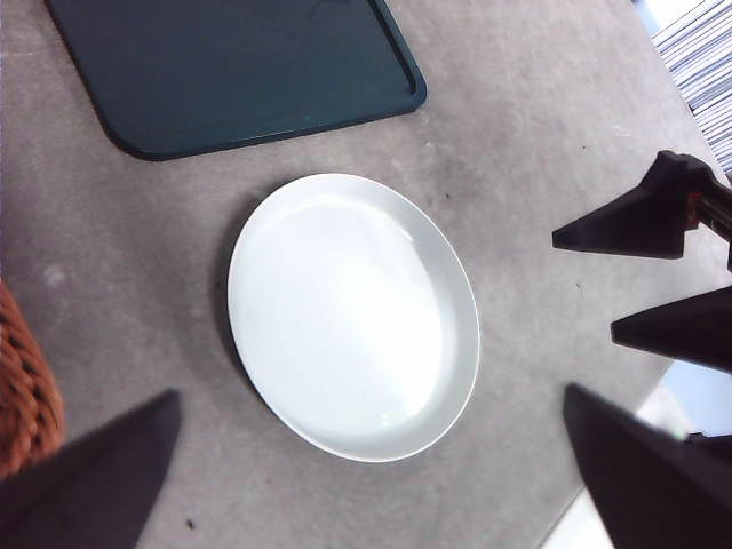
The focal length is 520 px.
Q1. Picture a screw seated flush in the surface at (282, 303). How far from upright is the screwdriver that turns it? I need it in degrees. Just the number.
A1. 3

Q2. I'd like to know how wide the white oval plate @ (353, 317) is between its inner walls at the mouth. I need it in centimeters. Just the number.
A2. 18

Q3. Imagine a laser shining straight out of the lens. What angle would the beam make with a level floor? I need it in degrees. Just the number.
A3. 51

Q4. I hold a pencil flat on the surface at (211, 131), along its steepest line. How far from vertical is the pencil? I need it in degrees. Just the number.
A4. 87

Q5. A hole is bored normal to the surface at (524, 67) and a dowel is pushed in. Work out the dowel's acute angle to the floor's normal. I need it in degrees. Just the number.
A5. 0

